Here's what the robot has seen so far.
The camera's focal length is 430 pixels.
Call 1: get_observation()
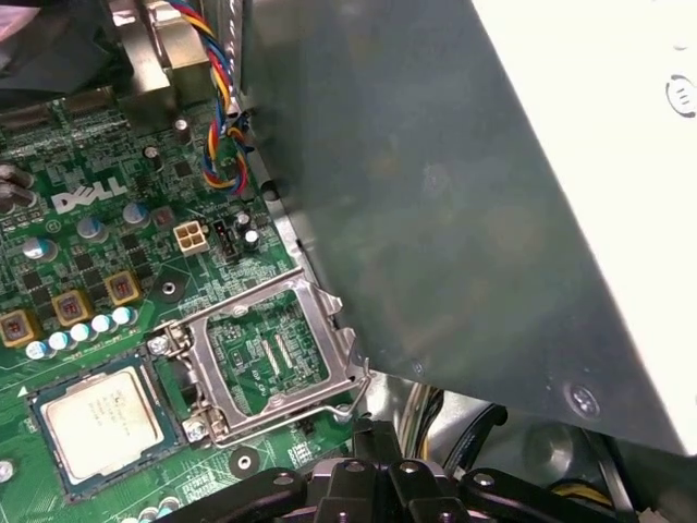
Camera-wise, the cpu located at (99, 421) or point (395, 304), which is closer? point (395, 304)
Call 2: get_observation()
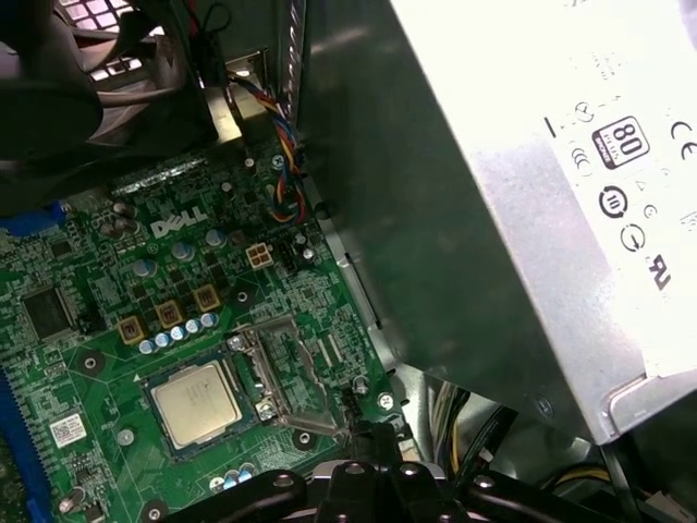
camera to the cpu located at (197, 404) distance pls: 19.7 cm
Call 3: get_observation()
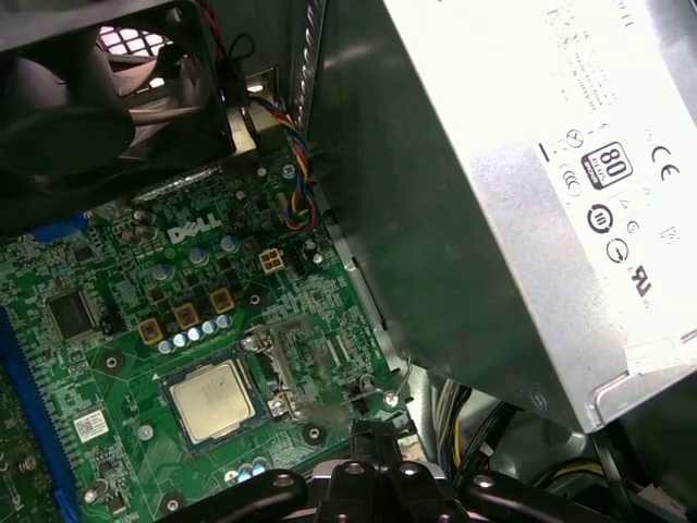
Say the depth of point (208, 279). 22.1 cm
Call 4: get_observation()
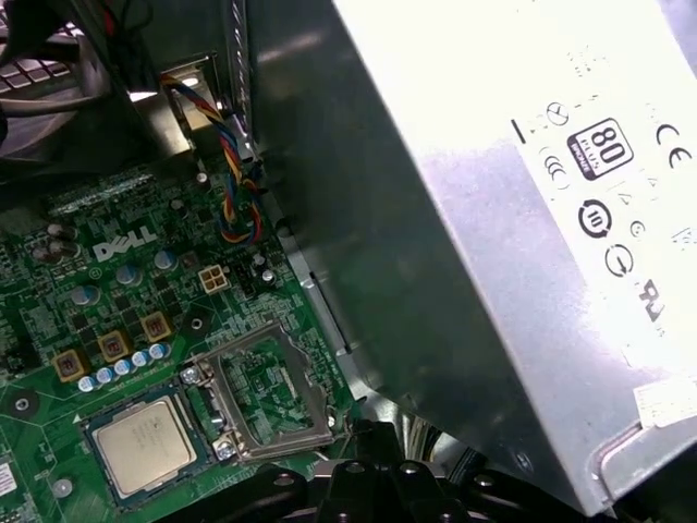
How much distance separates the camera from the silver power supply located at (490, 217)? 7.0 cm
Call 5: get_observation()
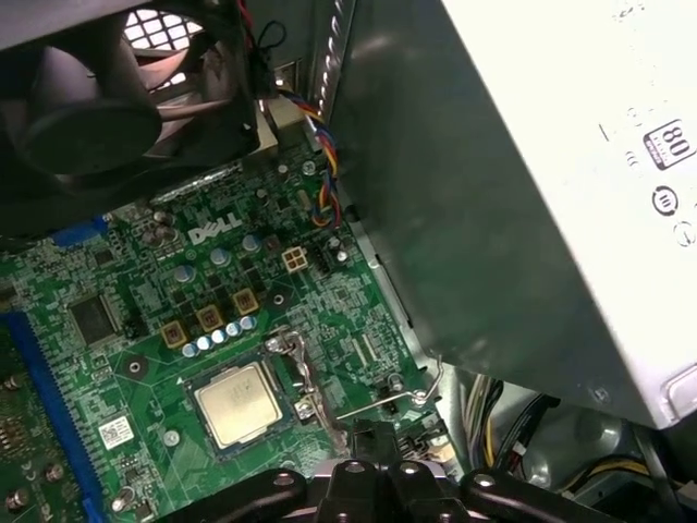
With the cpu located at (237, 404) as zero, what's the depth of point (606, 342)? -11.3 cm
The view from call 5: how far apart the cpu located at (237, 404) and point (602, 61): 19.0 cm
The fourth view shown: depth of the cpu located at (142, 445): 17.7 cm
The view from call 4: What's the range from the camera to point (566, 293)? 7.0 cm
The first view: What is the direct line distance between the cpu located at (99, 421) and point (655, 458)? 22.6 cm
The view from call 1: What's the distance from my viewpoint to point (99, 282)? 16.5 cm
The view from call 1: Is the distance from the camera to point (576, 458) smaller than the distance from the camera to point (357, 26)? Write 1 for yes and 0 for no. 0
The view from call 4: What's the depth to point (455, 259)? 7.0 cm
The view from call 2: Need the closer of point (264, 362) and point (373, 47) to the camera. point (373, 47)
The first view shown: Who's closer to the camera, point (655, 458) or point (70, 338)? point (70, 338)
